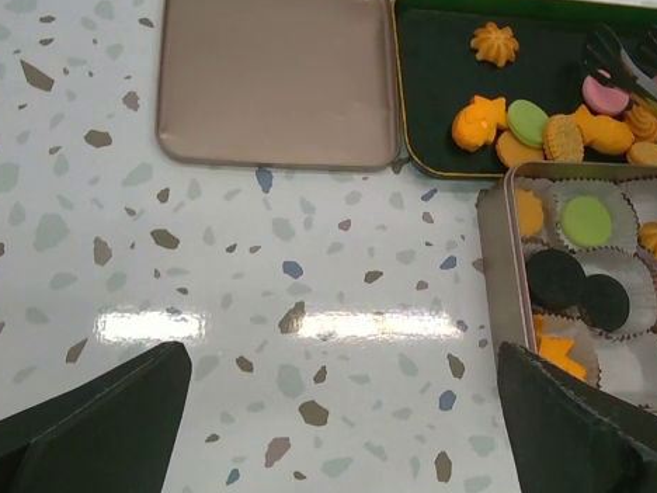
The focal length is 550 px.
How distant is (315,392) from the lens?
37.7 cm

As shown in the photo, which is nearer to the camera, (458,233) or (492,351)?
(492,351)

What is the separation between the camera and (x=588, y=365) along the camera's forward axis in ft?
1.246

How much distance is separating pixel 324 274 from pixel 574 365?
0.636ft

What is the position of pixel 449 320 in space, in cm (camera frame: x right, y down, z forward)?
(9.2, 5.6, 40.5)

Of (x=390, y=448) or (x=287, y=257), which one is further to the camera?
(x=287, y=257)

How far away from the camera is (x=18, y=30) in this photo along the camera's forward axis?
433mm

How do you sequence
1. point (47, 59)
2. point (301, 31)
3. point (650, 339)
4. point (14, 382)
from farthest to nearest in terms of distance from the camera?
point (301, 31) → point (47, 59) → point (650, 339) → point (14, 382)

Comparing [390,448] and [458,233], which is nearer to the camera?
[390,448]

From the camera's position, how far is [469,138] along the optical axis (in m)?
0.434

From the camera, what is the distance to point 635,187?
43.2 centimetres

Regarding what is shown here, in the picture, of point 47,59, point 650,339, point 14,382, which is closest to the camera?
point 14,382

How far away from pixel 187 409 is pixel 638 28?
535 mm

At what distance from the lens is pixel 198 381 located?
0.370 metres

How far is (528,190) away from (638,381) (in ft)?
0.561

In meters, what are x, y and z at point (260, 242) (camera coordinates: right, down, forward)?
(-0.049, -0.003, 0.405)

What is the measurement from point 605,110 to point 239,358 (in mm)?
378

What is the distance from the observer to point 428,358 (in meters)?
0.394

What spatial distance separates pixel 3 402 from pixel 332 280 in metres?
0.223

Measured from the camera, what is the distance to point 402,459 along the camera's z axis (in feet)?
1.212

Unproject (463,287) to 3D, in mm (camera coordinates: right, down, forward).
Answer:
(105, 31, 415)

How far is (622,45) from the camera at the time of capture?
50.9cm

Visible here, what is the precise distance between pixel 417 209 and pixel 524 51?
196 millimetres
